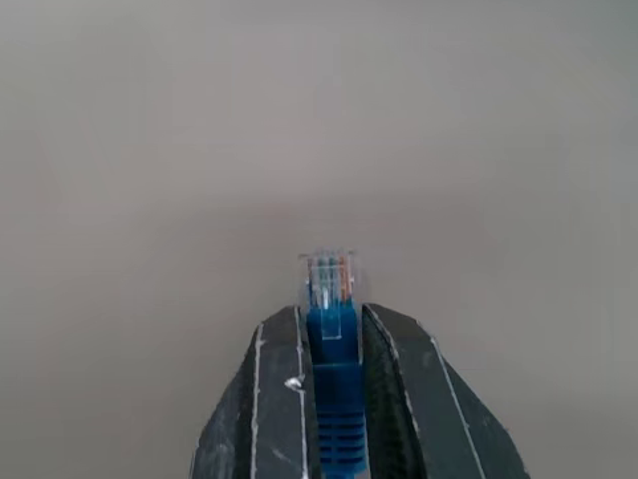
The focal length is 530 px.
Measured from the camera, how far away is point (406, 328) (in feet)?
0.273

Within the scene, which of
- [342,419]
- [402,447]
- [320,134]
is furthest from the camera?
[320,134]

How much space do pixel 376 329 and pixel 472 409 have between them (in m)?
0.021

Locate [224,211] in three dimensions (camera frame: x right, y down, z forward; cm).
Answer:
(-2.0, -0.6, 11.3)

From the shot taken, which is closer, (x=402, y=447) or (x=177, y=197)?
(x=402, y=447)

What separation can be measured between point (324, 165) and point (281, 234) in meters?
0.019

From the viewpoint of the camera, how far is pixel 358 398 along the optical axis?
9.2 centimetres

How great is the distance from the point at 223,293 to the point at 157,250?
0.017m

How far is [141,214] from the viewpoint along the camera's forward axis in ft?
0.365

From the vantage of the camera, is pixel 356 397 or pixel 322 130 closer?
pixel 356 397

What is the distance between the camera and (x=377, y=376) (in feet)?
0.259

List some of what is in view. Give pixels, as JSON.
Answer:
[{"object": "blue cable", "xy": [330, 385]}]

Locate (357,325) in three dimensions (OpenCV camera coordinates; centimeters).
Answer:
(0.7, 1.6, 9.5)

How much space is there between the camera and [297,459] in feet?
0.195

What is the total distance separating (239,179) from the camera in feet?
0.379

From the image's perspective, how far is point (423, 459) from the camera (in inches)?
2.38

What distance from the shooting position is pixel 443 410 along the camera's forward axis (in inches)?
2.63
